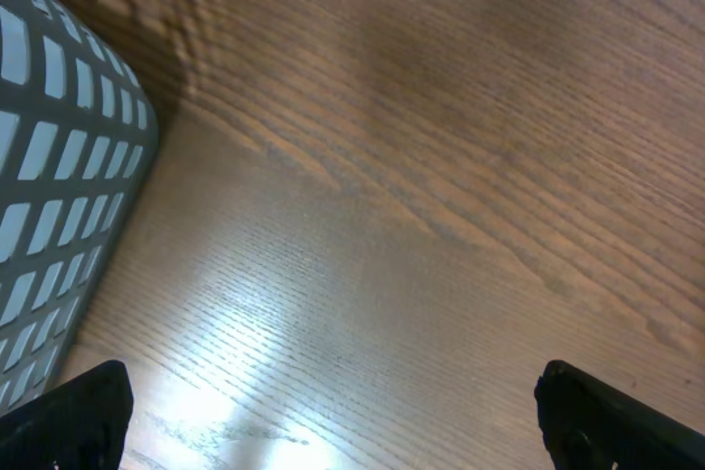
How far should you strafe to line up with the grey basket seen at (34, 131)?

Left by 0.108 m.

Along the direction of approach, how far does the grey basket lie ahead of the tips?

0.084 m.

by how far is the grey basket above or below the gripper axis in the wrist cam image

Up by 0.039 m.

